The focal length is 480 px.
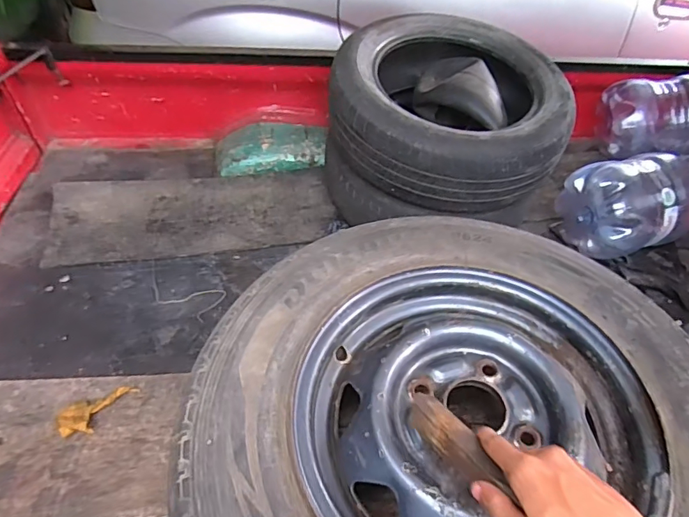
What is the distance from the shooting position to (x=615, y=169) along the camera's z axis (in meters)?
1.043

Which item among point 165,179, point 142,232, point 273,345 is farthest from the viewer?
point 165,179

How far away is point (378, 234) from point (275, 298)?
0.506 ft

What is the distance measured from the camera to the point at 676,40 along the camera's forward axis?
1483 mm

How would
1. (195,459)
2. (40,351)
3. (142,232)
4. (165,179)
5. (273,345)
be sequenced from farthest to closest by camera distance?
(165,179)
(142,232)
(40,351)
(273,345)
(195,459)

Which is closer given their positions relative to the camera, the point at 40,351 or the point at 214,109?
the point at 40,351

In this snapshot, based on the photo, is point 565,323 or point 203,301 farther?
point 203,301

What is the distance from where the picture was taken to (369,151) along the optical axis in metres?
1.001

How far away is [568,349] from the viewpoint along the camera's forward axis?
53.0 cm

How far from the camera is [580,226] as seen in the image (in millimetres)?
1136

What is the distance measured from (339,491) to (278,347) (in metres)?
0.147

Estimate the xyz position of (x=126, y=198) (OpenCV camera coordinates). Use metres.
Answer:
(-0.556, -0.156, 1.306)

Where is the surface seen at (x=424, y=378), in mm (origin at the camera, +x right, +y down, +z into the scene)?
(87, 128, 504)

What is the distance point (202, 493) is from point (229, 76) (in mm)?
1262

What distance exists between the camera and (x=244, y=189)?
1.341 m

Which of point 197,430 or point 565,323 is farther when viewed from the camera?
point 565,323

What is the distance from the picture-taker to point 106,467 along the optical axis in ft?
1.856

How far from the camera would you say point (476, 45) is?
115.7cm

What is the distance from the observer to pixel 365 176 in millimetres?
1070

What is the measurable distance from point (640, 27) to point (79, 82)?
1.743m

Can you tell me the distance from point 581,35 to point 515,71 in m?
0.767

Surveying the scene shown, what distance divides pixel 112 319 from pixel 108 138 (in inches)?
26.82

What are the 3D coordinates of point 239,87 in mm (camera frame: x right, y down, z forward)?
(-301, -503, 1442)
